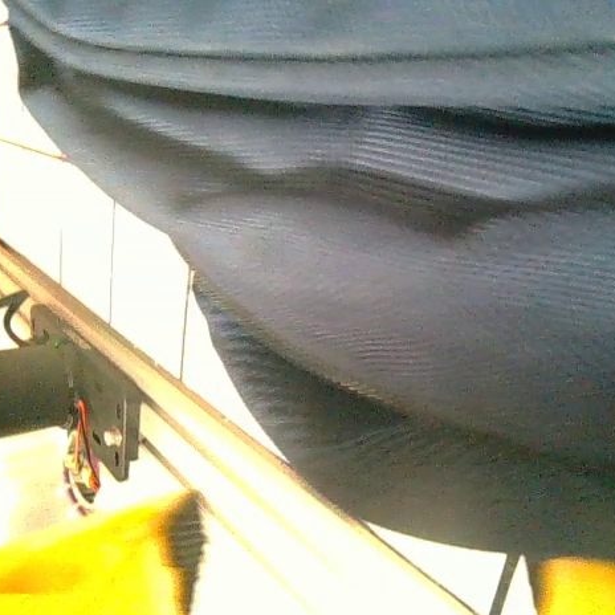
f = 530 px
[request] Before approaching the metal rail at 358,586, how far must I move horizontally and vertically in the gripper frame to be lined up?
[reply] Right 2 mm, down 103 mm
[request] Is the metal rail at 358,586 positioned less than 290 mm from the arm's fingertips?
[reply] Yes
